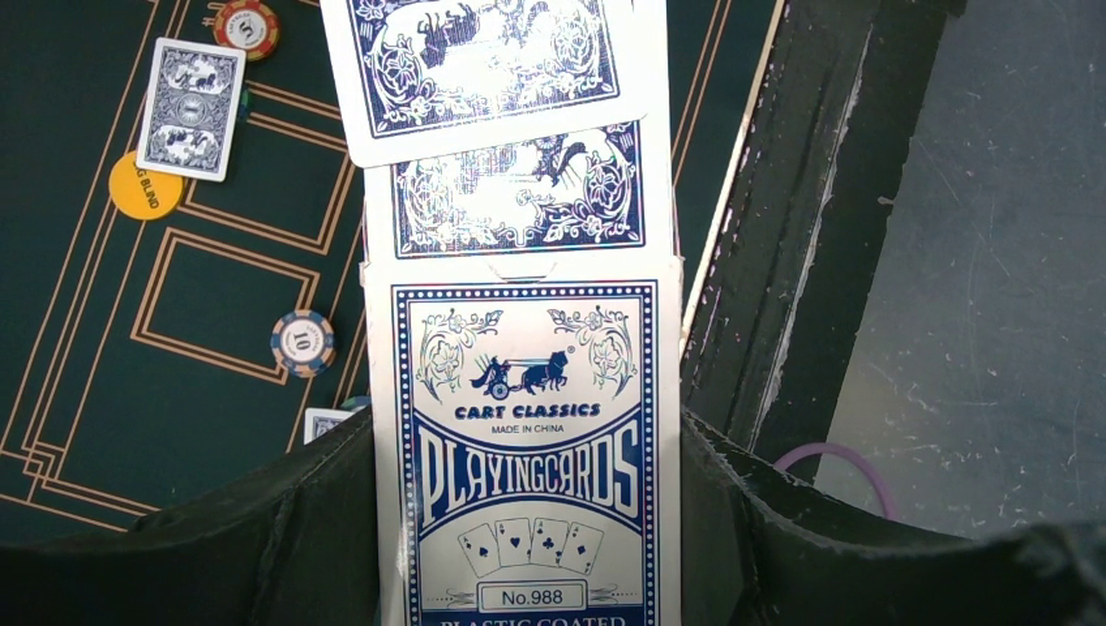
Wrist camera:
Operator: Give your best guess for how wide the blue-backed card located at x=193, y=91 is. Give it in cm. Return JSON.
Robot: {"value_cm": 6.2}
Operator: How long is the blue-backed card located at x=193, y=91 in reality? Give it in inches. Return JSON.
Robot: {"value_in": 3.4}
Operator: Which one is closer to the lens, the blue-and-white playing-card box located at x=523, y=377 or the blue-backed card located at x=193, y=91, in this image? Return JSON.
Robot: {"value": "blue-and-white playing-card box"}
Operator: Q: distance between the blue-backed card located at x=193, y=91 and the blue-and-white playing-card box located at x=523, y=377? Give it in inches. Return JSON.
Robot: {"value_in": 15.1}
